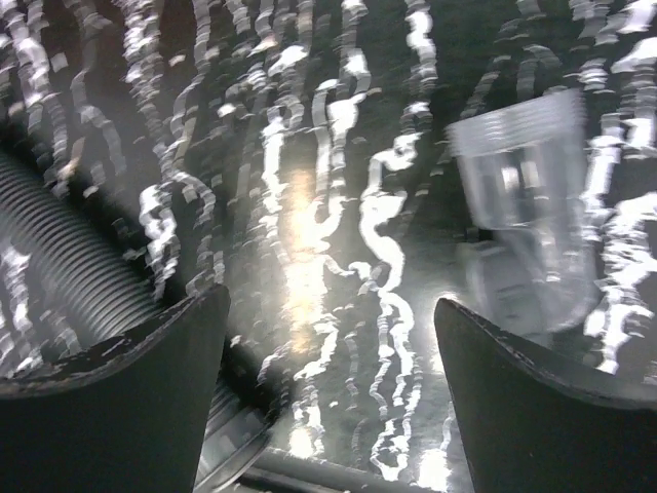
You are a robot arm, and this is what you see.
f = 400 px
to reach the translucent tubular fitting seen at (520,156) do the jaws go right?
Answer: Yes.
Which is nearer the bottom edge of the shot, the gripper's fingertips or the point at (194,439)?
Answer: The point at (194,439).
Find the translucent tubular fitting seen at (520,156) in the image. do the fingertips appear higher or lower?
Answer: Lower.
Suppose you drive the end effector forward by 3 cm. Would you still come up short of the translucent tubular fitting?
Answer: Yes.
